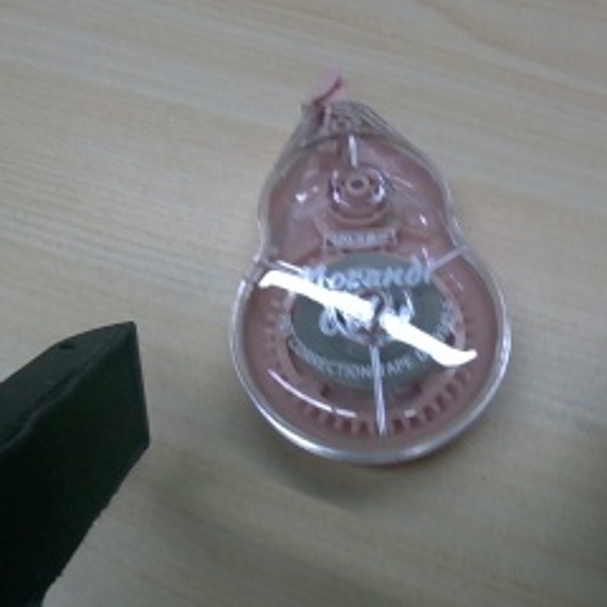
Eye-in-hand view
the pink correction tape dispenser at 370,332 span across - 6.3 cm
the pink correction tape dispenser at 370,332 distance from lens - 10.4 cm
